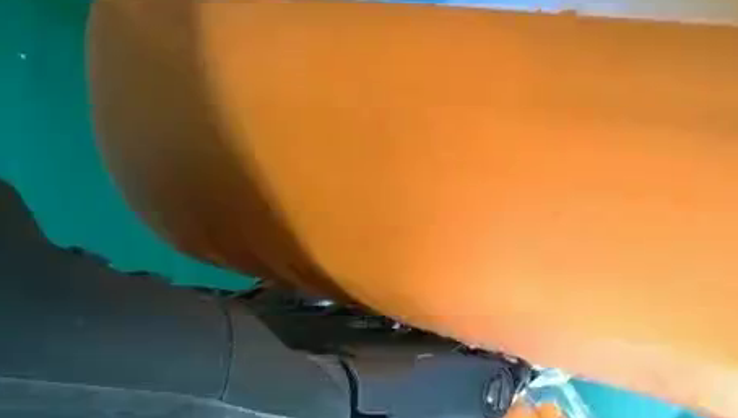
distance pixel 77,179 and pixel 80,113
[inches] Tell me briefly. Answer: Roughly 1.0 inches in a straight line.
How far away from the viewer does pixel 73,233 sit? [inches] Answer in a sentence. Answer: I'd estimate 9.6 inches.
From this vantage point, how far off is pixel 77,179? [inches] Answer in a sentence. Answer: Its depth is about 9.0 inches.
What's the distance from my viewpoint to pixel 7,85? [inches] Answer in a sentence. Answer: I'd estimate 7.9 inches.
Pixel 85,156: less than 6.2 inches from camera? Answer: No
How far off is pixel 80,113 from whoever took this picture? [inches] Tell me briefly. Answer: Approximately 8.4 inches.
